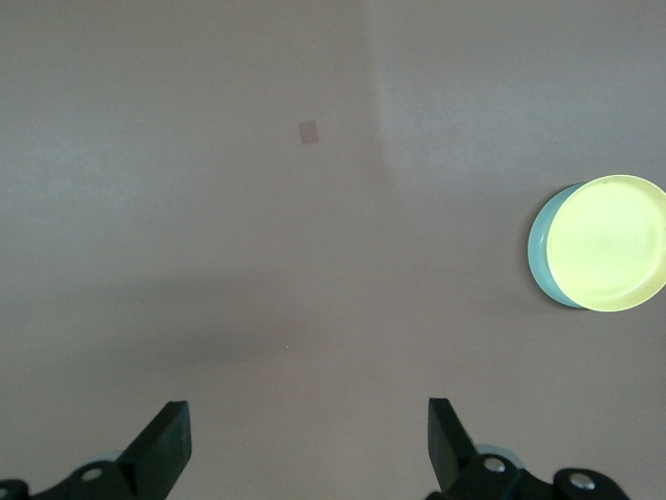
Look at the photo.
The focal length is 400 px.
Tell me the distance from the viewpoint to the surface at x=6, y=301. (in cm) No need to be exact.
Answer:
57 centimeters
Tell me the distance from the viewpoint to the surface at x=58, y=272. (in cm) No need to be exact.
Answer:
57 centimeters
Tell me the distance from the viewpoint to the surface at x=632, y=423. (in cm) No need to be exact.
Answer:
61 centimeters
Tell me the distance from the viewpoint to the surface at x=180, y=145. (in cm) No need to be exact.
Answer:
55 centimeters
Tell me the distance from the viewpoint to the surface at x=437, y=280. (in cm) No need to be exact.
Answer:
58 centimeters
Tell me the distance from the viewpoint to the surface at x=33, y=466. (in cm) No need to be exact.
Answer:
61 centimeters
